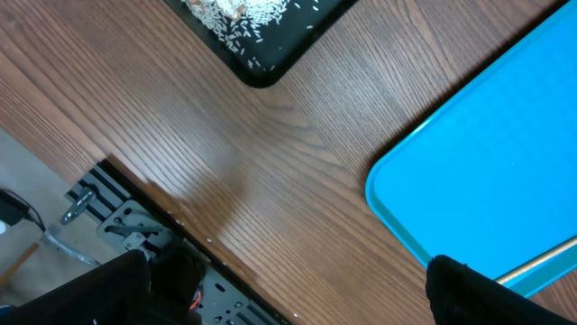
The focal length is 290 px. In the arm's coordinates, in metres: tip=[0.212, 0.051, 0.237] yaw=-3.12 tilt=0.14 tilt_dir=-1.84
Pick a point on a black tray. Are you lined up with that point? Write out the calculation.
Black tray: pixel (287, 36)
Going straight down, the gripper lands at: (280, 123)
Error right in the picture: about 0.006 m
Error up in the picture: about 0.091 m
Picture right, in the arm's axes = (cos(yaw), sin(yaw)) = (cos(-3.12), sin(-3.12)) = (-1.000, -0.022)
Picture up, in the arm's axes = (-sin(yaw), cos(yaw)) = (0.022, -1.000)
Move = error right * picture right + error up * picture up = 0.006 * (-1.000, -0.022) + 0.091 * (0.022, -1.000) = (-0.004, -0.091) m
Goal = tip + move = (0.212, 0.051) + (-0.004, -0.091) = (0.208, -0.040) m
Distance to move = sqrt((-0.004)^2 + (-0.091)^2) = 0.091 m
Lined up (within 0.02 m)? 0.091 >= 0.02, so no
